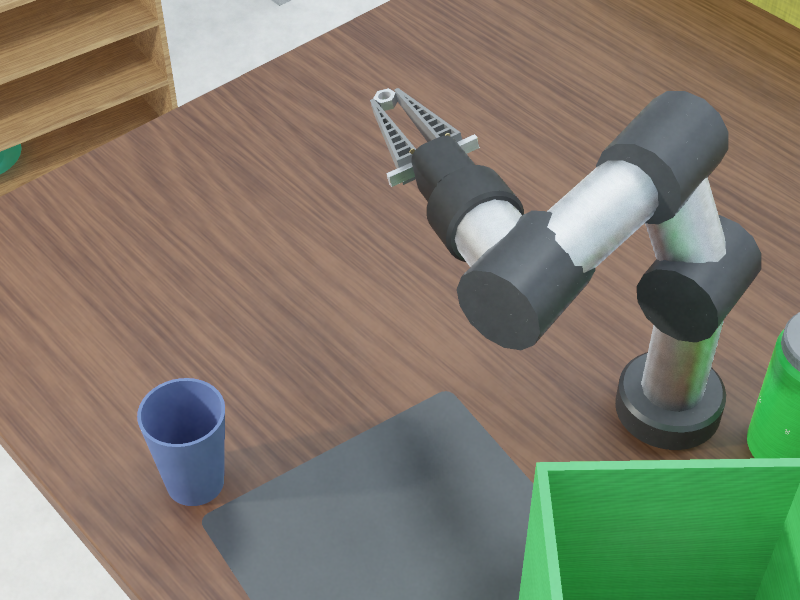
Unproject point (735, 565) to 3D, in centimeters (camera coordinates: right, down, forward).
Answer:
(26.5, 21.0, 101.7)

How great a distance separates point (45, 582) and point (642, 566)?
144.0 cm

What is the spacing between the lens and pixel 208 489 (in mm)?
1148

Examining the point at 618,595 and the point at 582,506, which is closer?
the point at 582,506

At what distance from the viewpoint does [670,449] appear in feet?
3.932

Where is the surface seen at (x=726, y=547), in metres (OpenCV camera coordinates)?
(0.253, 0.192, 0.998)

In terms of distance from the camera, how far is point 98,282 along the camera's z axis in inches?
53.28

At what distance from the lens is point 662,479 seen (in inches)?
36.61

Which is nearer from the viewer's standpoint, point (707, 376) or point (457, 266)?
point (707, 376)

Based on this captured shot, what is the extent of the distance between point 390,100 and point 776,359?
0.419 meters

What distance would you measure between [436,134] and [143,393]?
1.261ft

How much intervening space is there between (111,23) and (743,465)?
5.716 feet

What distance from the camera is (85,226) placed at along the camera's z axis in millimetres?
1412

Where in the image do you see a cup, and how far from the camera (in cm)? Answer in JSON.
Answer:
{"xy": [182, 423], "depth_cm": 116.0}

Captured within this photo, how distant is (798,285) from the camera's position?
1.349 metres

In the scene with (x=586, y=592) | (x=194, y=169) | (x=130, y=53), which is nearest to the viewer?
(x=586, y=592)

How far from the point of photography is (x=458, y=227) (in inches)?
41.12

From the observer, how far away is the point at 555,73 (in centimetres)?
159.9
